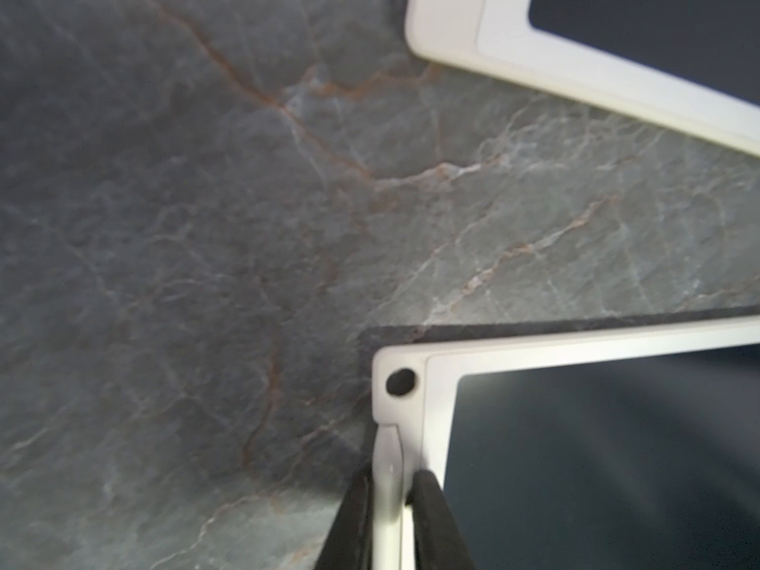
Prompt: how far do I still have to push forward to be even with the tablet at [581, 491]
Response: About 0.8cm along the axis.

